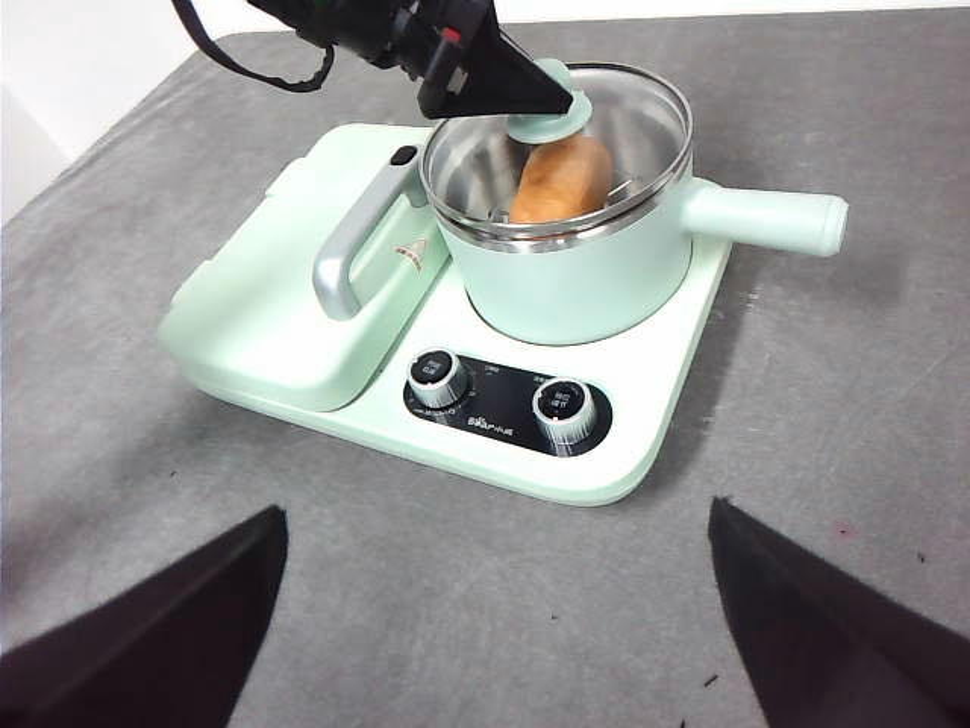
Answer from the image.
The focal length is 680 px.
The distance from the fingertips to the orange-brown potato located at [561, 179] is 30 cm.
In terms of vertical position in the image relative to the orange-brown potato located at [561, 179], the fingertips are further down.
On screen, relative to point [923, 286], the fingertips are lower.
